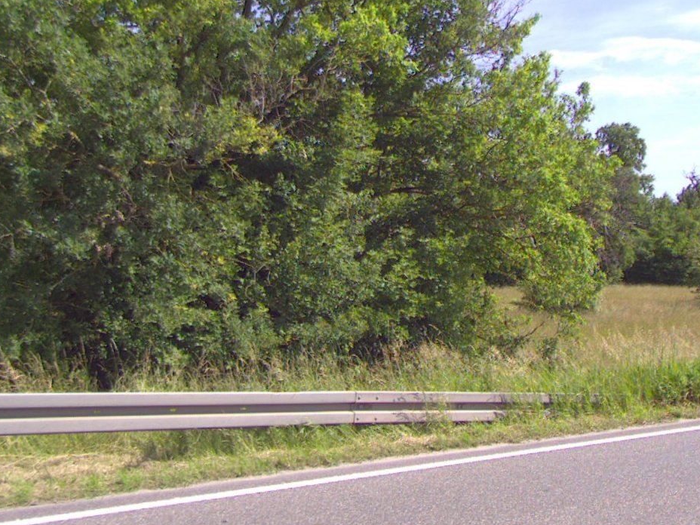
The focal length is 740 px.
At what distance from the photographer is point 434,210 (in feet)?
49.4

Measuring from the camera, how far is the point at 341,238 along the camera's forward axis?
1307 centimetres

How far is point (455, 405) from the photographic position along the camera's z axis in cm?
818

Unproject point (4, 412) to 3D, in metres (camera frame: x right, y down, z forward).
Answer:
(-2.64, 1.10, 5.44)

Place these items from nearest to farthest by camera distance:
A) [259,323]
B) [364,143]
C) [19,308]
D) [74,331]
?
[19,308] → [74,331] → [259,323] → [364,143]

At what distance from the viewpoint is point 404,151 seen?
1668 centimetres

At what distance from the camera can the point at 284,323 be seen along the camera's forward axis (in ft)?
38.0

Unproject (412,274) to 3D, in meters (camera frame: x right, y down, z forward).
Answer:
(1.15, 0.22, 14.17)

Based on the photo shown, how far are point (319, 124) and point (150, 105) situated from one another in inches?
265

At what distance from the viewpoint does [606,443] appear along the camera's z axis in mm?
7594

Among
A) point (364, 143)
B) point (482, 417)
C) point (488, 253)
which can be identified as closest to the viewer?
point (482, 417)

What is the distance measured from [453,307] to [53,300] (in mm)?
6750

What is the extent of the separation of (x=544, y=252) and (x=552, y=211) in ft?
12.2

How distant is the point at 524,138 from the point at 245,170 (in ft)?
17.6

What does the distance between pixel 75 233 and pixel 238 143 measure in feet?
6.95

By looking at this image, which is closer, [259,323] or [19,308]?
[19,308]

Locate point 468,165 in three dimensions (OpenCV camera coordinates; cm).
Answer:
(234, -186, 1525)

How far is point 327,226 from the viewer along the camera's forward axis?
38.7 ft

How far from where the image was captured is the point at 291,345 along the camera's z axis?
1234 cm

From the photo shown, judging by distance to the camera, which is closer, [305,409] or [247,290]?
[305,409]

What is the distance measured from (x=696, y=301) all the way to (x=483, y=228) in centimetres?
3456

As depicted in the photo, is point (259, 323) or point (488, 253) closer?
point (259, 323)

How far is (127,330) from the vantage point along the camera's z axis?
33.4 ft
